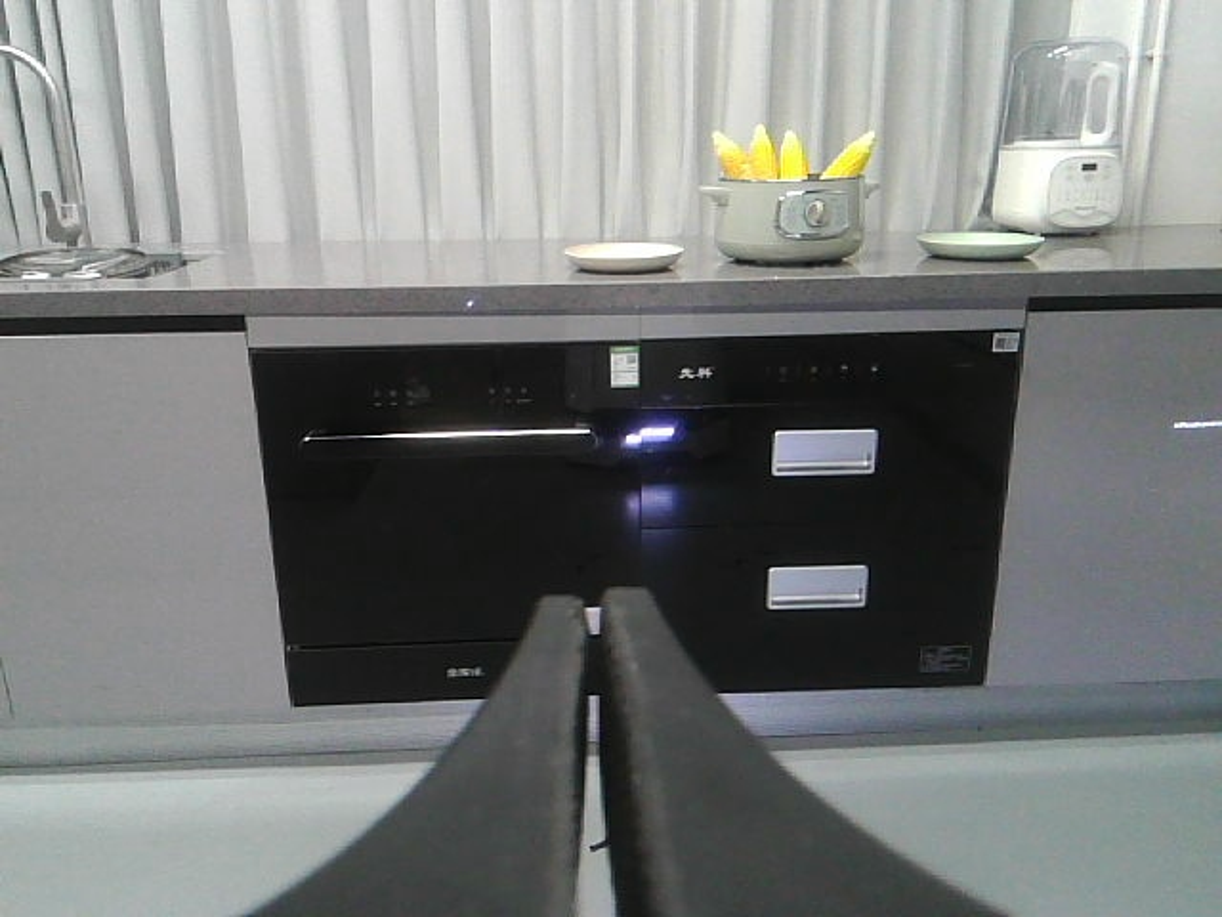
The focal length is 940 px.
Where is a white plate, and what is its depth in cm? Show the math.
Pixel: (600, 256)
Edge pixels: (568, 257), (678, 257)
Apparent span = 678 − 568 = 110 px
Real span ≈ 17.3 cm
Distance from the camera = focal length × real span / apparent span = 940 × 17.3 / 110 = 147.8 cm
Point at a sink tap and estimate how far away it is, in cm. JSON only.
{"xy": [65, 218], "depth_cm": 183.1}
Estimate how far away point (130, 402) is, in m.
1.394
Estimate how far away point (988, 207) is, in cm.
196.2
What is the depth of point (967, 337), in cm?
143.2
